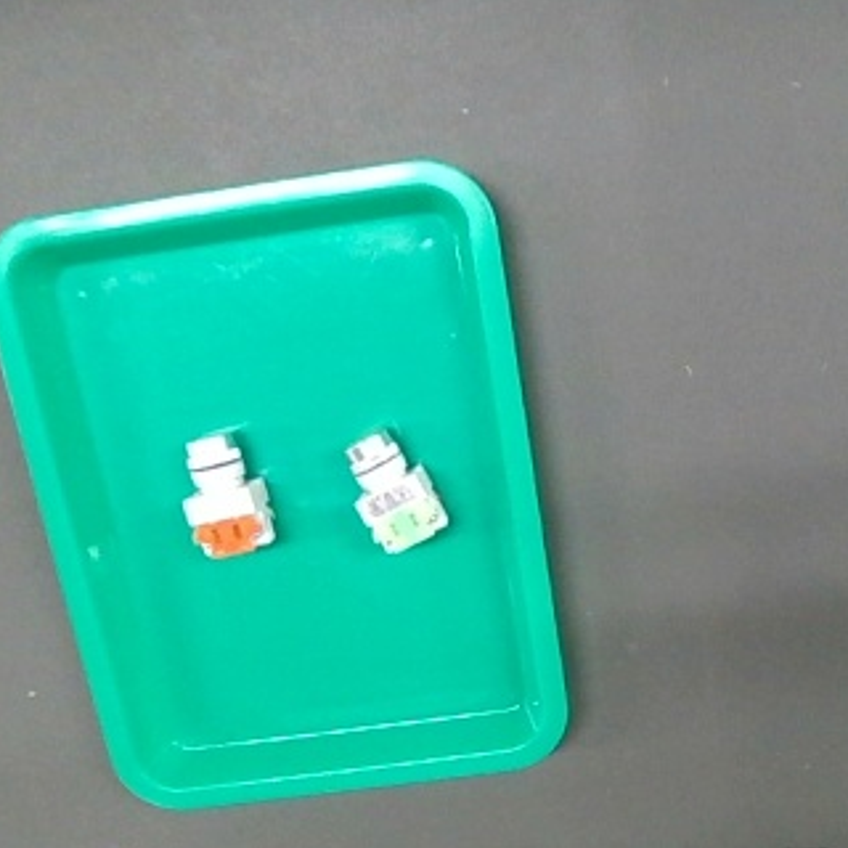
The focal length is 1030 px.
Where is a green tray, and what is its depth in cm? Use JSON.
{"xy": [306, 316], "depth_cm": 54.7}
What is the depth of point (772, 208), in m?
0.531
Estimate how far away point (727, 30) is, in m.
0.509
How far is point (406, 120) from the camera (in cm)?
52.1
